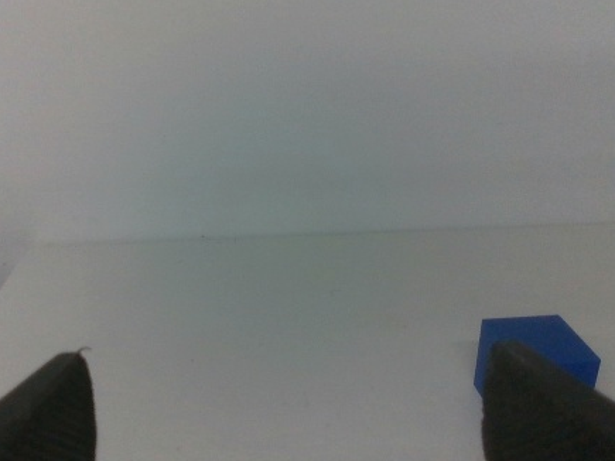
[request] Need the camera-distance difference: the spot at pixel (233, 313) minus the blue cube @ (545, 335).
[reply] 11.5 centimeters
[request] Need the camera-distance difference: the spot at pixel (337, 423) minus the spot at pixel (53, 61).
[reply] -16.7 centimeters
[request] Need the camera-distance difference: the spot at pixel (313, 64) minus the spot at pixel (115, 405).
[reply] 17.6 centimeters
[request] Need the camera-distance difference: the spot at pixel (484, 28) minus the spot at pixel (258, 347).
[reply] 11.5 centimeters
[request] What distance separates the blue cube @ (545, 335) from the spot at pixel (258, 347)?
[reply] 19.5 centimeters
